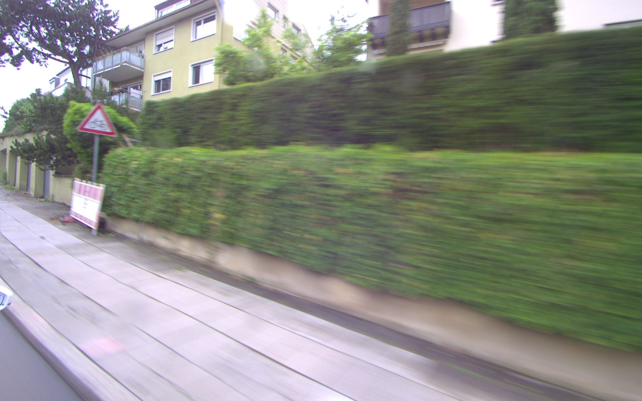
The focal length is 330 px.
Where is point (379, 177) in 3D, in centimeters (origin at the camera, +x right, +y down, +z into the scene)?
(66, -35, 380)

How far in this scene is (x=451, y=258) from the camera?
3.40 metres

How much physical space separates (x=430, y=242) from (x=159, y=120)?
288 inches

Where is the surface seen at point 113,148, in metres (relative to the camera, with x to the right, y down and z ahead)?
(-5.81, -1.63, 9.16)

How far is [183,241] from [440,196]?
15.4ft

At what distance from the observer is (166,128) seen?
314 inches

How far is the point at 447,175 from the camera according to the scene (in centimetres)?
342

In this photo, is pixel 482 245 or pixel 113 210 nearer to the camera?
pixel 482 245

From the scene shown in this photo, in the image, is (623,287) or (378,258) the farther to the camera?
(378,258)

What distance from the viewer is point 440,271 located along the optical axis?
11.1 feet

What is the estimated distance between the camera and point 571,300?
9.18 feet

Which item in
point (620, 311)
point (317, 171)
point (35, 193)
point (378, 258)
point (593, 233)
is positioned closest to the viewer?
point (620, 311)

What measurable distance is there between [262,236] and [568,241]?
11.6 ft

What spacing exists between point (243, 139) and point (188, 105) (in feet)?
6.71

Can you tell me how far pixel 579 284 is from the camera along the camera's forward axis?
2821 millimetres

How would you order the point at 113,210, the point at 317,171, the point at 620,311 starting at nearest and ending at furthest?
the point at 620,311, the point at 317,171, the point at 113,210

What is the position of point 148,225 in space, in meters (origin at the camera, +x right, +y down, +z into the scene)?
(-3.65, 0.33, 6.92)

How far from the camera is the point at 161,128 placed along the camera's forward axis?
807cm

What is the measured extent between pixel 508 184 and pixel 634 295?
1.25 metres

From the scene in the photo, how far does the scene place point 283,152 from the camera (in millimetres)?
4709

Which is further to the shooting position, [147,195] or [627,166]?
[147,195]

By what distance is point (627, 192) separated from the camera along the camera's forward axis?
2651mm

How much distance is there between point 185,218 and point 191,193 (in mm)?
435
